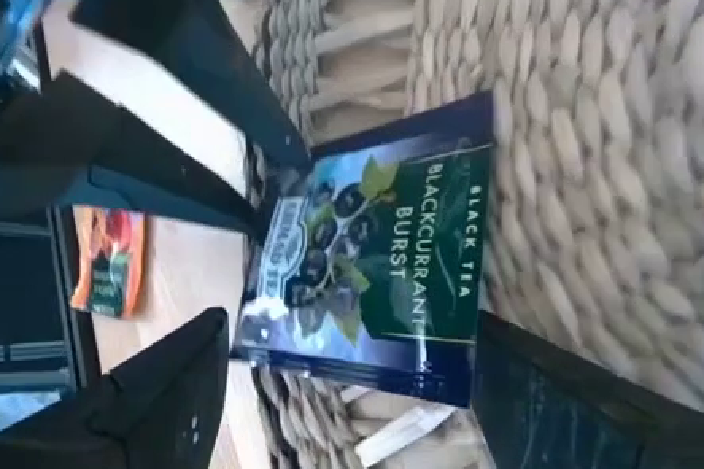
What is the fingertip distance to the dark sachet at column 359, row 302? In mm, please.
17
